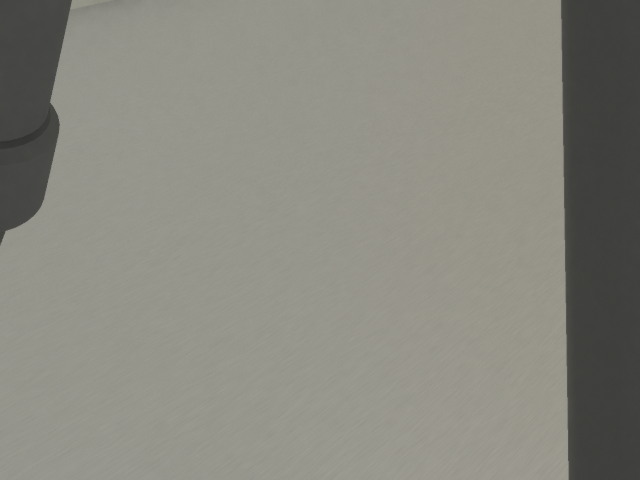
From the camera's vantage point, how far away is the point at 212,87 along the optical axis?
1.74m

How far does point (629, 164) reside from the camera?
176 millimetres

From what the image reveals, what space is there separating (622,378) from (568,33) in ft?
0.21

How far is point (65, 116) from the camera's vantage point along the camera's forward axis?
5.268 feet

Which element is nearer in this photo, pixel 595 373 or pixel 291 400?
pixel 595 373

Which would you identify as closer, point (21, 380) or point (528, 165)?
point (21, 380)

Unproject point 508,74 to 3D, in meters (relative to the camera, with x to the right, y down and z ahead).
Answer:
(0.326, -0.286, 1.758)

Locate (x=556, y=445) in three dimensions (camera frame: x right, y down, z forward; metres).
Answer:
(0.176, 0.153, 0.758)

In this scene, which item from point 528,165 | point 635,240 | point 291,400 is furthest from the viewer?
point 528,165

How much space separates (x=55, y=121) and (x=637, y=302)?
334 millimetres

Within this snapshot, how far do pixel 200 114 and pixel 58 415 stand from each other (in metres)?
0.85

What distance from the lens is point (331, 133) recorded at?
148.1 centimetres

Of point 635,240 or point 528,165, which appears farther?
point 528,165

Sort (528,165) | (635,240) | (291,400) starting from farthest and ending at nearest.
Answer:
(528,165) → (291,400) → (635,240)

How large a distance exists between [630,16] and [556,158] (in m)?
1.21

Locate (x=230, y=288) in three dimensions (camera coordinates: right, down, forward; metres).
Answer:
(-0.090, 0.049, 1.020)

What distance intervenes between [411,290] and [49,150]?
23.60 inches

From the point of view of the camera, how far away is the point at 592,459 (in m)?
0.21

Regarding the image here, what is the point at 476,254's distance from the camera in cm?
107.7

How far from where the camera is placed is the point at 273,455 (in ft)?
2.49

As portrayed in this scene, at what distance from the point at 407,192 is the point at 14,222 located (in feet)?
2.73

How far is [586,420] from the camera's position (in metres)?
0.21

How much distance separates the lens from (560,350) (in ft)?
2.91
